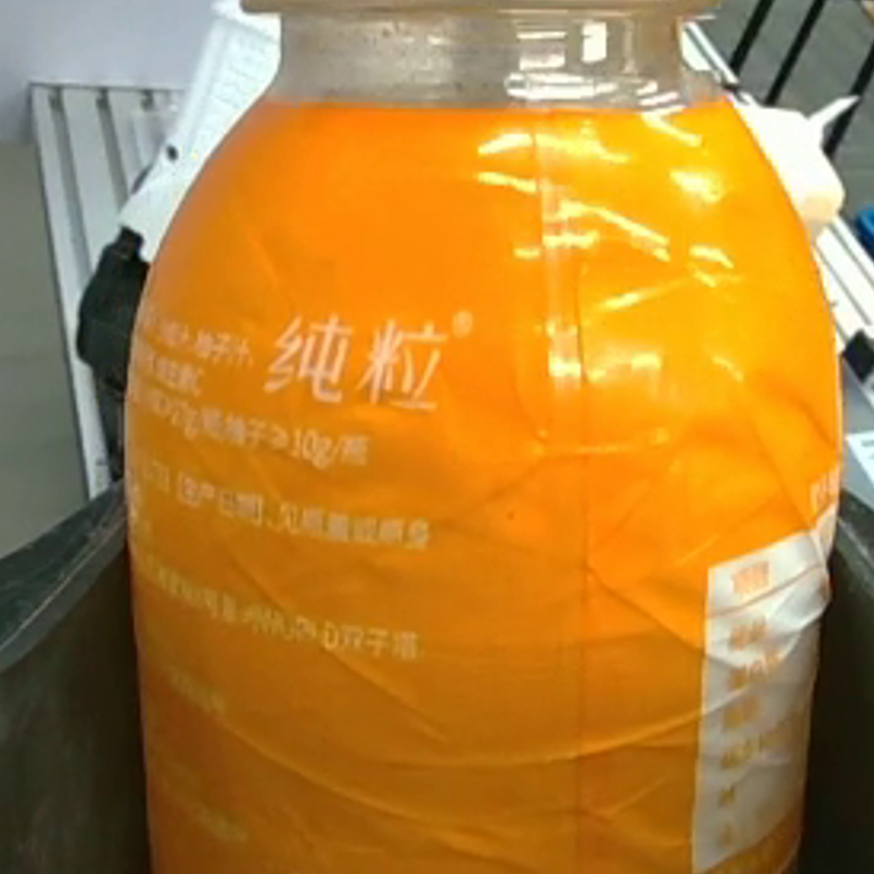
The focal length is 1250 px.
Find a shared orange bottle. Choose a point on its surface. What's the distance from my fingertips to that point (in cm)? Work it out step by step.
Where the fingertips would meet: at (477, 475), depth ≈ 14.9 cm
Shared orange bottle: at (486, 425), depth ≈ 8.4 cm
Forward = object depth - fingertip depth = 8.4 - 14.9 = -6.5 cm
Right of the fingertips ≈ 0.0 cm
Down from the fingertips ≈ -1.2 cm
Total distance = √(forward² + right² + down²) = √((-6.5)² + 0.0² + (-1.2)²) = 6.6 cm
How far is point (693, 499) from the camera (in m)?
0.09
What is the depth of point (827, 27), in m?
2.64
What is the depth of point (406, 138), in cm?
9.1
